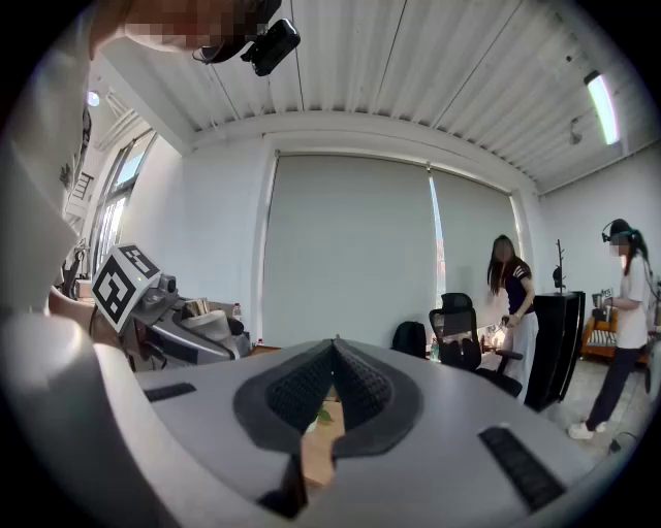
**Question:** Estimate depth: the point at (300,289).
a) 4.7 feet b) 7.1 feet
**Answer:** a) 4.7 feet

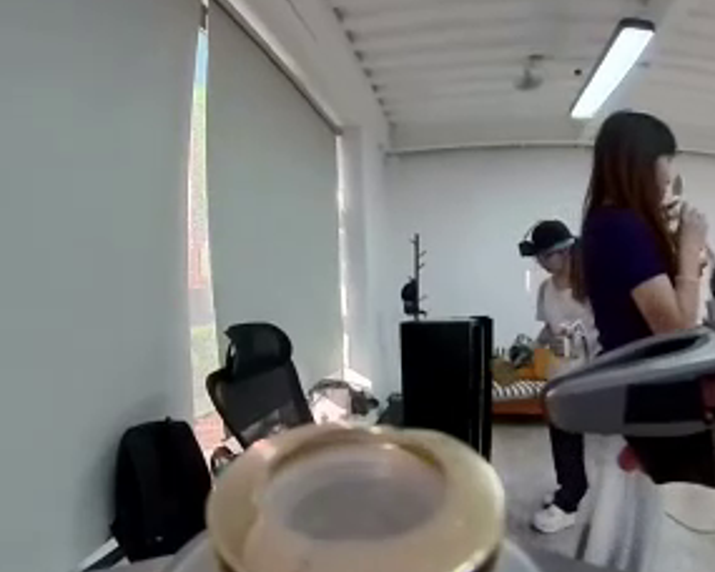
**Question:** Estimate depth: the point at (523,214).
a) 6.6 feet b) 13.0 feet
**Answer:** b) 13.0 feet

